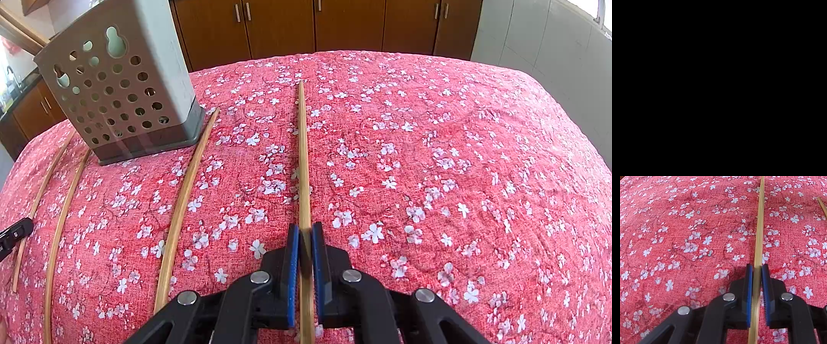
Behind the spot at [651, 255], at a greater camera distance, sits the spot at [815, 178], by 4.5 centimetres.
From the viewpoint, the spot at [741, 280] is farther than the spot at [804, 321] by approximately 4.3 centimetres.
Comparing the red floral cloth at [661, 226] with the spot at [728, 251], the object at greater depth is the red floral cloth at [661, 226].
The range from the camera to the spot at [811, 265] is 12.3 centimetres.
